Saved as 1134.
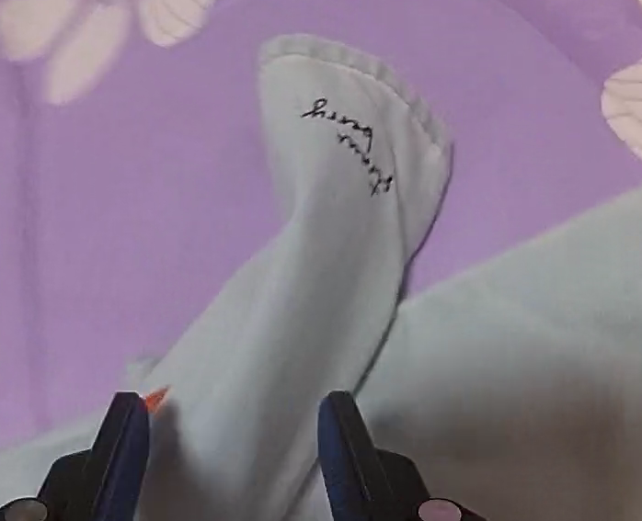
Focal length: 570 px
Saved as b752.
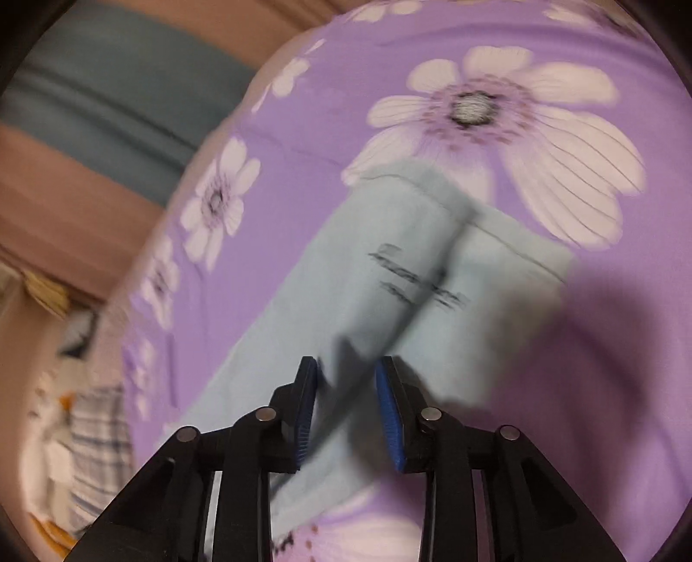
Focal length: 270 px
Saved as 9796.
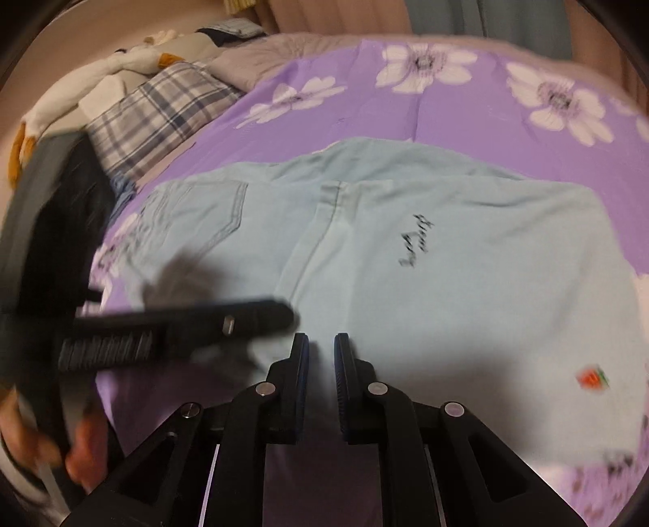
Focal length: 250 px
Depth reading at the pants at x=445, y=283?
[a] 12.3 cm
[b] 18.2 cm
[a] 12.3 cm
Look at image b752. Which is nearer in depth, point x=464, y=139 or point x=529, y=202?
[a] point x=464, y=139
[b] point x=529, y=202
[b] point x=529, y=202
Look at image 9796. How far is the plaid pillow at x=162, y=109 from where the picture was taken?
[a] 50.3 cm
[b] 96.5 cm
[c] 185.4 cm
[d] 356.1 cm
[a] 50.3 cm
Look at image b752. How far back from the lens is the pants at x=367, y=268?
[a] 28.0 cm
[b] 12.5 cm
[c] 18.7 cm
[b] 12.5 cm
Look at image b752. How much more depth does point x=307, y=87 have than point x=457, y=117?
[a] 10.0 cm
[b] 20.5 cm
[b] 20.5 cm
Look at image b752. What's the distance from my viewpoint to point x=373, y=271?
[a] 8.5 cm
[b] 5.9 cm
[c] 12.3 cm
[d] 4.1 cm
[c] 12.3 cm
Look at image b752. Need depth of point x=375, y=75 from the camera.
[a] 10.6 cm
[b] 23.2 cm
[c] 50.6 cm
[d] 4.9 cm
[b] 23.2 cm
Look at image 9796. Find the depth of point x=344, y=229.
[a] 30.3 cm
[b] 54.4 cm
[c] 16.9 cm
[c] 16.9 cm
